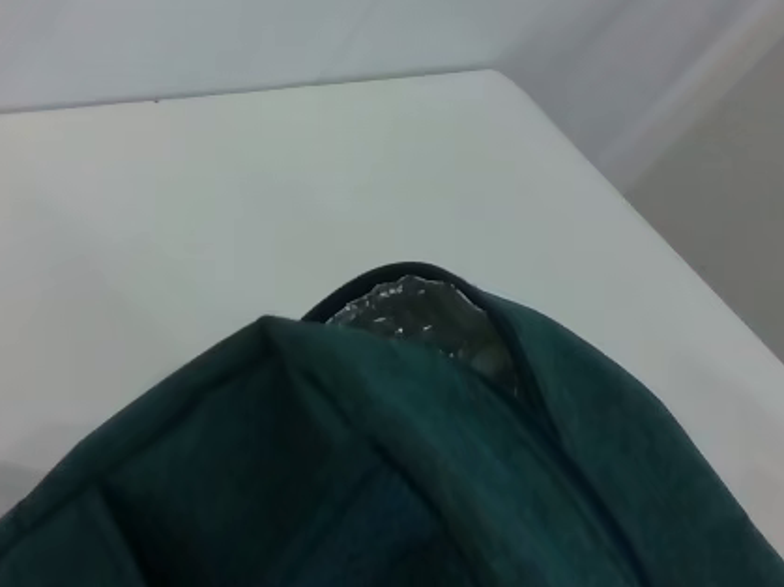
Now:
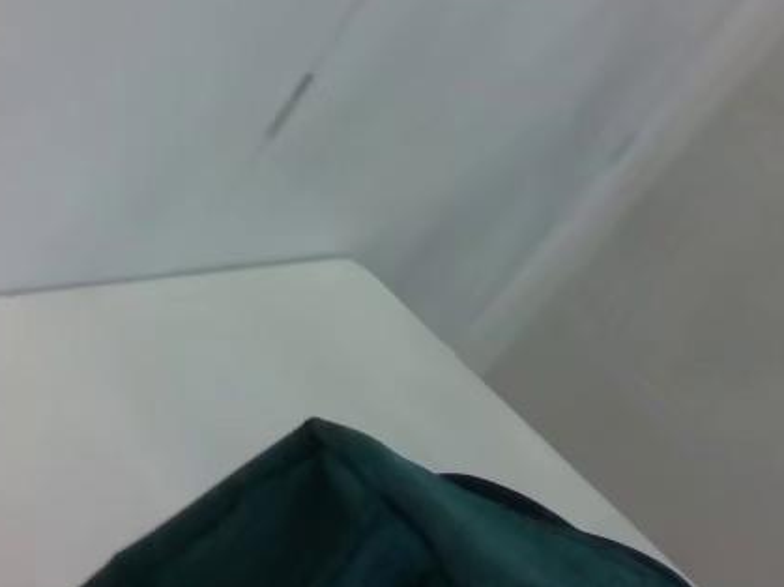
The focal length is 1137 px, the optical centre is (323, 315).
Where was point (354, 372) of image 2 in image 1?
[494, 189]
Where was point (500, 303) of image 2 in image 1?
[649, 118]
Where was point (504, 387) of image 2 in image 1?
[644, 206]
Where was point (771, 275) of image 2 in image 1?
out of view
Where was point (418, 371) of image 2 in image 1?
[560, 189]
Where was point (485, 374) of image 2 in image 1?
[625, 192]
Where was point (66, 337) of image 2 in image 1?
[207, 145]
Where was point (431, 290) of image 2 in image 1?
[577, 103]
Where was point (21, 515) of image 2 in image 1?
[166, 320]
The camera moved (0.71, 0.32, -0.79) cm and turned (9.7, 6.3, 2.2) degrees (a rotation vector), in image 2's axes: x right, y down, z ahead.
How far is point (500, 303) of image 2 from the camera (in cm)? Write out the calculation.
Same point in image 1: (649, 118)
Lens distortion: small
Corrected for the turn = (649, 118) rotated by (-9.7, -6.3, -2.2) degrees = (509, 305)
Parallax in x = 509 - 500 = 9 px, too small to triangulate
Estimated depth ≈ 137.6 cm
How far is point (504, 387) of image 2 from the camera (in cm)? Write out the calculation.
Same point in image 1: (644, 206)
Lens distortion: small
Corrected for the turn = (644, 206) rotated by (-9.7, -6.3, -2.2) degrees = (511, 390)
Parallax in x = 511 - 504 = 7 px, too small to triangulate
Estimated depth ≈ 164.2 cm
